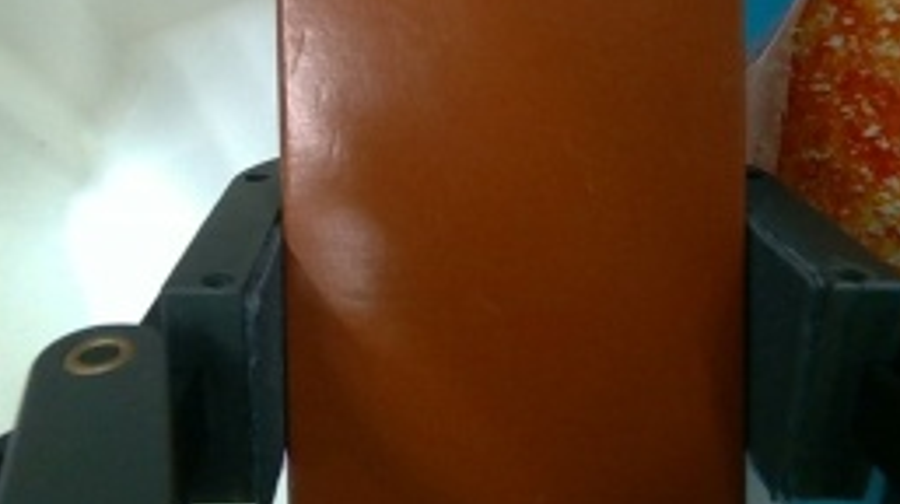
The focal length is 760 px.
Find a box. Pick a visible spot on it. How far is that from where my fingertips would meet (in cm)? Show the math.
Where the fingertips would meet: pixel (489, 216), depth ≈ 11.2 cm
Box: pixel (513, 173), depth ≈ 8.1 cm
Forward = object depth − fingertip depth = 8.1 − 11.2 = -3.1 cm
Right of the fingertips ≈ 0.0 cm
Down from the fingertips ≈ -0.7 cm
Straight-line distance = √(forward² + right² + down²) = √((-3.1)² + 0.0² + (-0.7)²) = 3.2 cm
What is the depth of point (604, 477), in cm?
8.2
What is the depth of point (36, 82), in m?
0.150
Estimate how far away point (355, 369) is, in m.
0.081
